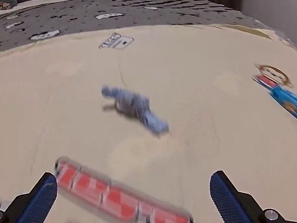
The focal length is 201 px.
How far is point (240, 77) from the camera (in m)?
0.334
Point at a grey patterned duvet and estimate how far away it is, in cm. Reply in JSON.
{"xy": [69, 20], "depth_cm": 59.9}
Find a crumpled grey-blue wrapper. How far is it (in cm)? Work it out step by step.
Location: (135, 111)
Edges: (103, 86), (168, 127)
Apparent size = √((168 - 103)² + (127 - 86)²) = 77 px
True size ≈ 9.6 cm
Depth = focal length · true size / apparent size = 201 · 9.6 / 77 = 25.1 cm
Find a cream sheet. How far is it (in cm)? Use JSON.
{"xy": [37, 105], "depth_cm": 27.6}
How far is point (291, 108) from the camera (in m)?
0.256
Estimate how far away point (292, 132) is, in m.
0.230
